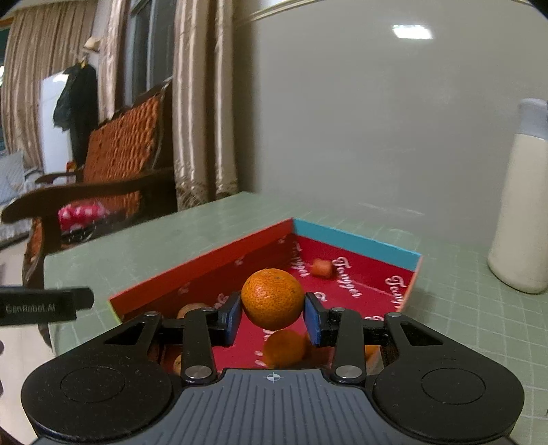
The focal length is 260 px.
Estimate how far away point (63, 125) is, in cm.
149.6
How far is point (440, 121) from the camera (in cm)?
36.6
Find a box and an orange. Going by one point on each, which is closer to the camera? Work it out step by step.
Box: at (375, 274), depth ≈ 26.4 cm
Orange: at (273, 297), depth ≈ 10.9 cm
Compare the depths: 10.9 < 26.4
Answer: orange
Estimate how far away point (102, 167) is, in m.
1.220
